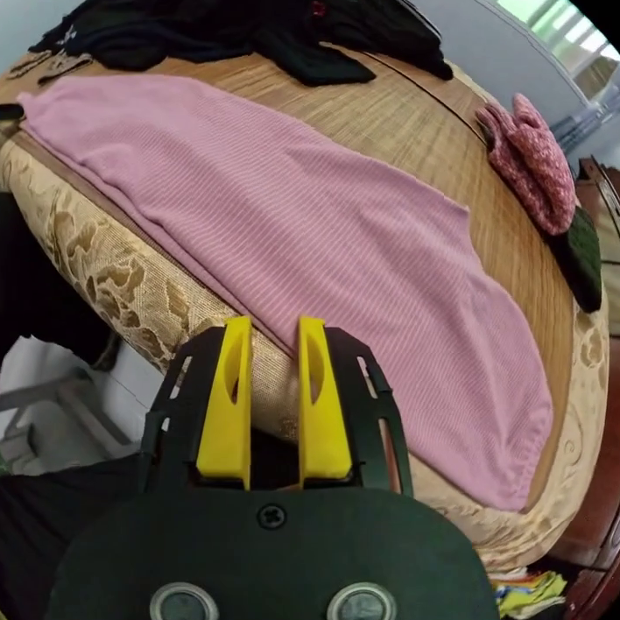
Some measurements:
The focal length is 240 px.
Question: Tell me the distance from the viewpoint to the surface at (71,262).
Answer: 15.8 cm

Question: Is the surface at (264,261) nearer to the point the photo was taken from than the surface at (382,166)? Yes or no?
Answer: yes

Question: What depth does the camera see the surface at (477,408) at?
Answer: 21.1 cm

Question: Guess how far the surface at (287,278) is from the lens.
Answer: 18.1 cm

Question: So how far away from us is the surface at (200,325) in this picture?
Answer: 16.4 cm

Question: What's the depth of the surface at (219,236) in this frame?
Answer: 17.1 cm

